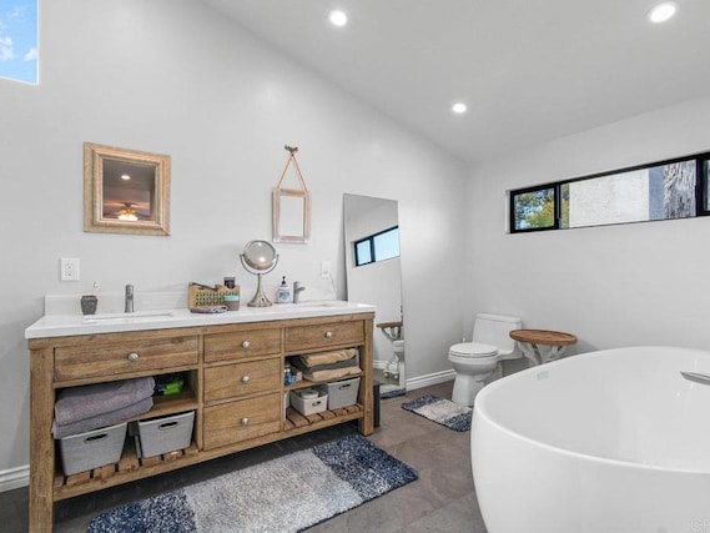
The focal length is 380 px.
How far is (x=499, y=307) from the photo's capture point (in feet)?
12.0

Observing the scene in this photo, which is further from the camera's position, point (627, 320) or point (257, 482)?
point (627, 320)

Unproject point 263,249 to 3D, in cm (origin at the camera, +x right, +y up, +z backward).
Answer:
(-63, 12, -259)

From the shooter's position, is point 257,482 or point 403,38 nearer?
point 257,482

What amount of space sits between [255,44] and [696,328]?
3.53m

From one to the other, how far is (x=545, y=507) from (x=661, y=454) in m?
1.42

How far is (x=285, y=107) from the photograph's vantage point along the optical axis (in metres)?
2.82

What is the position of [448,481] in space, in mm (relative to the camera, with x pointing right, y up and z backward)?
(502, -1154, -2044)

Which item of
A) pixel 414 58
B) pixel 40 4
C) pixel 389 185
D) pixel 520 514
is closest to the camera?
pixel 520 514

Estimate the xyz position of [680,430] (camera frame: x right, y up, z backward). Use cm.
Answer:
(180, -90, -211)

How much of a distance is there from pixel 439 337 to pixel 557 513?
8.53 feet

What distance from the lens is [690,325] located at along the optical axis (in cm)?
249

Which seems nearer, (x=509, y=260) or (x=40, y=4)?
(x=40, y=4)

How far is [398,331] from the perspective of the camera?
3390 millimetres

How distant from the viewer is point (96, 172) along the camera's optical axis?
214 centimetres

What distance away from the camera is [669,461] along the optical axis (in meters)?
2.04

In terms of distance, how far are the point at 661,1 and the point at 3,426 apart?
3.98 metres

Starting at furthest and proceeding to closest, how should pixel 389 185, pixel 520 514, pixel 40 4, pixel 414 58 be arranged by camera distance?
1. pixel 389 185
2. pixel 414 58
3. pixel 40 4
4. pixel 520 514

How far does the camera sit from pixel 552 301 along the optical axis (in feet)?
10.6

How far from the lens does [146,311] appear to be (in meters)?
2.24

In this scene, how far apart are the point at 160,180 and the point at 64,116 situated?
56 cm

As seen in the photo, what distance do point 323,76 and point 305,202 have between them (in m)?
1.02

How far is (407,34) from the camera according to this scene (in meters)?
2.42
